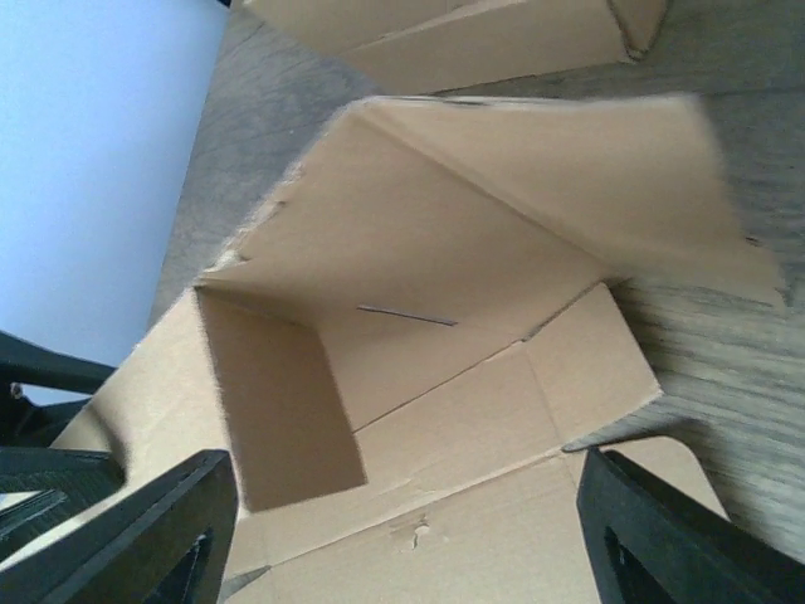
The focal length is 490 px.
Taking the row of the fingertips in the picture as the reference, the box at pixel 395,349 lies above it.
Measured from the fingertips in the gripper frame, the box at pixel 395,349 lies 0.5 cm left, 4.1 cm down and 11.9 cm forward.
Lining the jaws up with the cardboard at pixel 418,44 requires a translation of 0.6 cm right and 8.7 cm up.
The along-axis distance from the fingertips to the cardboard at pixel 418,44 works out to 25.3 cm.
